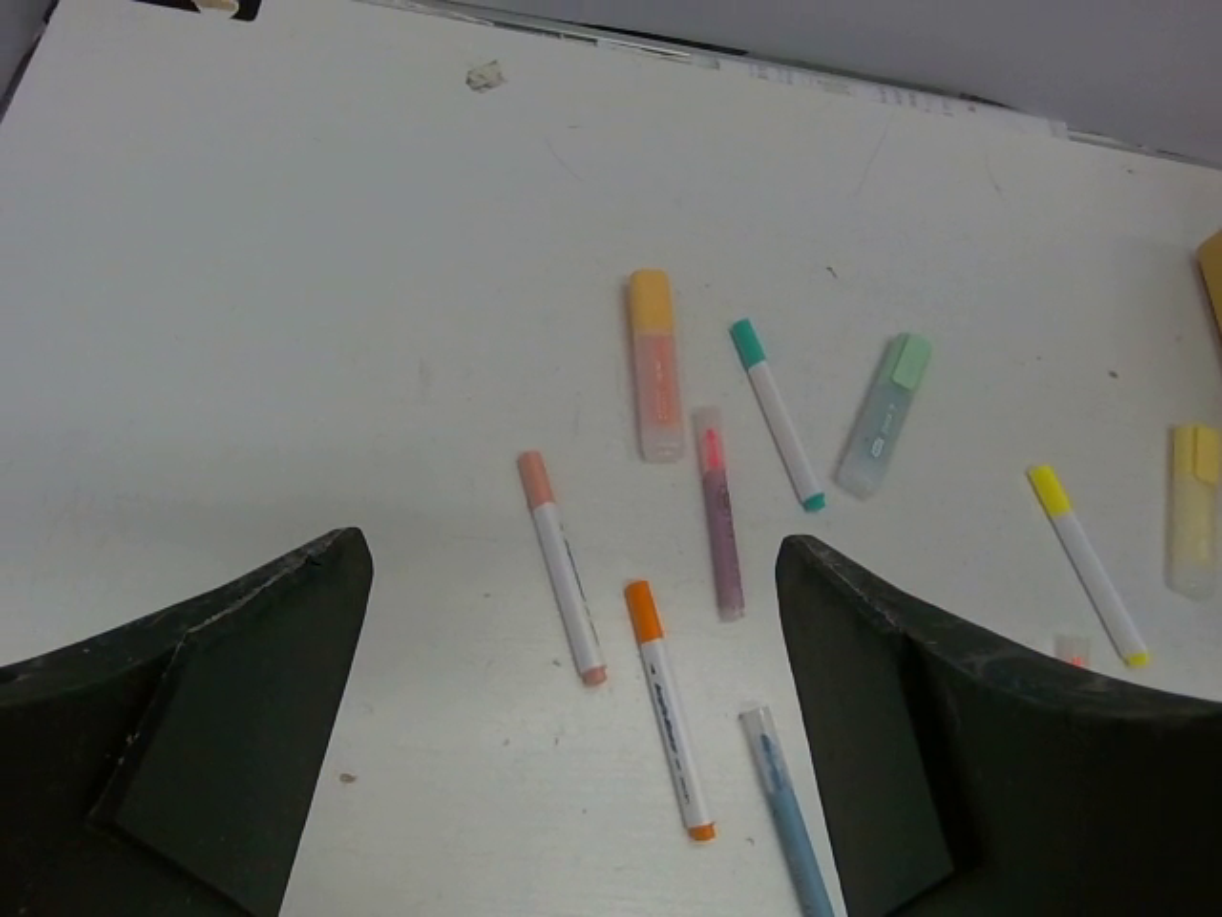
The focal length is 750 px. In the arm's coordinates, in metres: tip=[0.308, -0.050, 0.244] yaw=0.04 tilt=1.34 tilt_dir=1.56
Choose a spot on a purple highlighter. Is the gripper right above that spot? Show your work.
Purple highlighter: pixel (728, 577)
Where the gripper would land: (488, 709)
Gap right in the picture ≈ 0.119 m
Gap up in the picture ≈ 0.068 m
Picture right, in the arm's axes = (cos(yaw), sin(yaw)) = (cos(0.04), sin(0.04)) = (0.999, 0.040)
Picture up, in the arm's axes = (-sin(yaw), cos(yaw)) = (-0.040, 0.999)
Move = gap right * picture right + gap up * picture up = 0.119 * (0.999, 0.040) + 0.068 * (-0.040, 0.999) = (0.116, 0.073) m
Target = tip + move = (0.308, -0.050) + (0.116, 0.073) = (0.424, 0.023) m
Distance to move = sqrt(0.116^2 + 0.073^2) = 0.137 m
Lined up (within 0.02 m)? 0.137 >= 0.02, so no
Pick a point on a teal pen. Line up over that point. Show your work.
Teal pen: pixel (757, 721)
Where the gripper would land: (488, 709)
Gap right in the picture ≈ 0.131 m
Gap up in the picture ≈ -0.002 m
Picture right, in the arm's axes = (cos(yaw), sin(yaw)) = (cos(0.04), sin(0.04)) = (0.999, 0.040)
Picture up, in the arm's axes = (-sin(yaw), cos(yaw)) = (-0.040, 0.999)
Move = gap right * picture right + gap up * picture up = 0.131 * (0.999, 0.040) + (-0.002) * (-0.040, 0.999) = (0.131, 0.003) m
Target = tip + move = (0.308, -0.050) + (0.131, 0.003) = (0.439, -0.047) m
Distance to move = sqrt(0.131^2 + 0.003^2) = 0.131 m
Lined up before moving (within 0.02 m)? 0.131 >= 0.02, so no
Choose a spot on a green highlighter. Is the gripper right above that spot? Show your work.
Green highlighter: pixel (881, 421)
Where the gripper would land: (488, 709)
Gap right in the picture ≈ 0.216 m
Gap up in the picture ≈ 0.167 m
Picture right, in the arm's axes = (cos(yaw), sin(yaw)) = (cos(0.04), sin(0.04)) = (0.999, 0.040)
Picture up, in the arm's axes = (-sin(yaw), cos(yaw)) = (-0.040, 0.999)
Move = gap right * picture right + gap up * picture up = 0.216 * (0.999, 0.040) + 0.167 * (-0.040, 0.999) = (0.209, 0.175) m
Target = tip + move = (0.308, -0.050) + (0.209, 0.175) = (0.517, 0.125) m
Distance to move = sqrt(0.209^2 + 0.175^2) = 0.273 m
Lined up (within 0.02 m)? 0.273 >= 0.02, so no
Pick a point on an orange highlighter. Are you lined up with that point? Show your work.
Orange highlighter: pixel (652, 314)
Where the gripper would land: (488, 709)
Gap right in the picture ≈ 0.077 m
Gap up in the picture ≈ 0.219 m
Picture right, in the arm's axes = (cos(yaw), sin(yaw)) = (cos(0.04), sin(0.04)) = (0.999, 0.040)
Picture up, in the arm's axes = (-sin(yaw), cos(yaw)) = (-0.040, 0.999)
Move = gap right * picture right + gap up * picture up = 0.077 * (0.999, 0.040) + 0.219 * (-0.040, 0.999) = (0.068, 0.222) m
Target = tip + move = (0.308, -0.050) + (0.068, 0.222) = (0.376, 0.172) m
Distance to move = sqrt(0.068^2 + 0.222^2) = 0.232 m
Lined up (within 0.02 m)? 0.232 >= 0.02, so no
